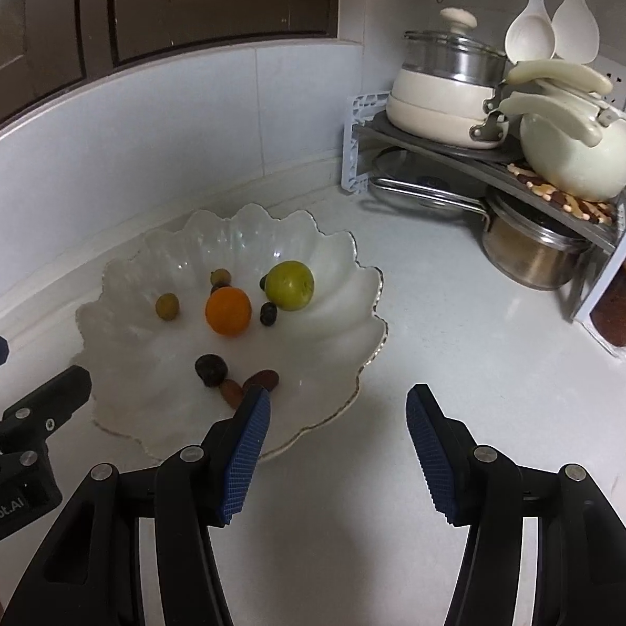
Edge to edge, how wide is the green fruit at 290,285? I need it in m.
0.046 m
What's the distance from my viewpoint to the white scalloped bowl? I need it in m.
0.244 m
